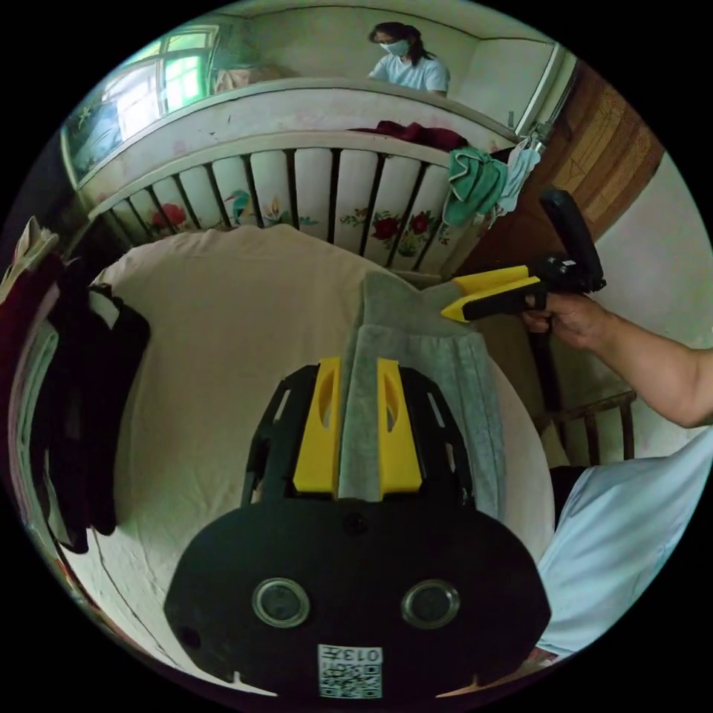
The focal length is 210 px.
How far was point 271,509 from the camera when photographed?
48 millimetres

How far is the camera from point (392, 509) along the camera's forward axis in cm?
4.9

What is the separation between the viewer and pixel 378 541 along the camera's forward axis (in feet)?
0.14

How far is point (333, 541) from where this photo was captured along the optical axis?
0.04 metres

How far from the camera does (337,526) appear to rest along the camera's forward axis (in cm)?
4.5

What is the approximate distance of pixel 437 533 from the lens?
4.3 centimetres

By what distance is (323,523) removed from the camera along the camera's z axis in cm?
4.5

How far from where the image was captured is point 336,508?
0.05 meters

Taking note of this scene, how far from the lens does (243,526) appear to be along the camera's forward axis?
0.04 meters
